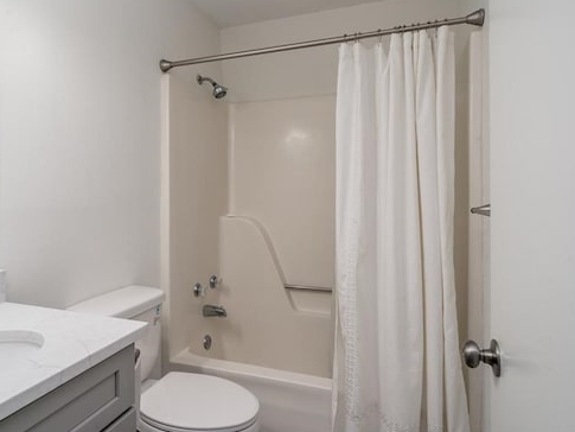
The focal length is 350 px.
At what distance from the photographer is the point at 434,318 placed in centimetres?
144

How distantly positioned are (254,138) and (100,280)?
1.47 meters

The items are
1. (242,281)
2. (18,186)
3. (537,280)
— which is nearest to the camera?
(537,280)

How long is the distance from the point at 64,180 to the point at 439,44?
1.59 meters

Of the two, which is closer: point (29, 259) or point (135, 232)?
point (29, 259)

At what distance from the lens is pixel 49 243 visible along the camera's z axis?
46.5 inches

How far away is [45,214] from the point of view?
1.16m

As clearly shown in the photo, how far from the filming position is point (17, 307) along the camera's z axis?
0.96 metres

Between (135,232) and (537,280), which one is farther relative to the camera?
(135,232)

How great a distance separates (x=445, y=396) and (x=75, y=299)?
151 cm

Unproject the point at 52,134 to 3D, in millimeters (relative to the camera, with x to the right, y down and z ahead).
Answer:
(-860, -297, 1175)

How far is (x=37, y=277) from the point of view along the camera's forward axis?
1140 mm

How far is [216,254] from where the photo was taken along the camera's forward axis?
7.69 ft

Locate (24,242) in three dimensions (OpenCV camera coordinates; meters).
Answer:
(-0.89, 0.09, 1.09)

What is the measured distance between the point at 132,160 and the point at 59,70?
0.50 metres

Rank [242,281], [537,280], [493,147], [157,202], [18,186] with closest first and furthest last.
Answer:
[537,280]
[493,147]
[18,186]
[157,202]
[242,281]

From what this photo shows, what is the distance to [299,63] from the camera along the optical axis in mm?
2323

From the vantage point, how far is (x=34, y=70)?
1102mm

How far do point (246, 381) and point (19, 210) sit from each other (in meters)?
1.24

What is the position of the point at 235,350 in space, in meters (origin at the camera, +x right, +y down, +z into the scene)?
(-0.36, 0.90, 2.32)

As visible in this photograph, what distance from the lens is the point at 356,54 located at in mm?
1536

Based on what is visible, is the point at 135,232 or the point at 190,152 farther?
the point at 190,152

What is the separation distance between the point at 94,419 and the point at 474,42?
1803 mm
